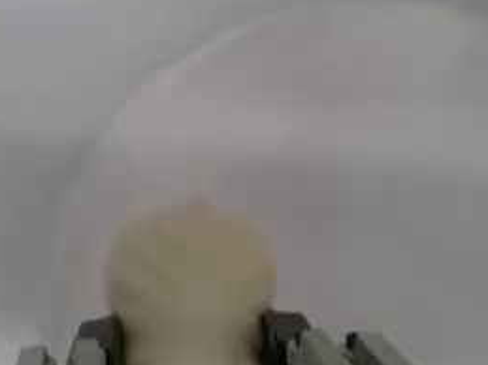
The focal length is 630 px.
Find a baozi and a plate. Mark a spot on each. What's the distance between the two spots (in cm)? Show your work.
Baozi: at (189, 285), depth ≈ 21.6 cm
Plate: at (439, 149), depth ≈ 31.6 cm
Offset across the image ≈ 14.1 cm
Depth offset = 31.6 − 21.6 = 10.0 cm
Distance = √(offset across the image² + depth offset²) = √(14.1² + 10.0²) = 17.3 cm
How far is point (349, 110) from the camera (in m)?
0.316
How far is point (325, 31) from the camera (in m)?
0.311
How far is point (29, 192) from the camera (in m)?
0.325
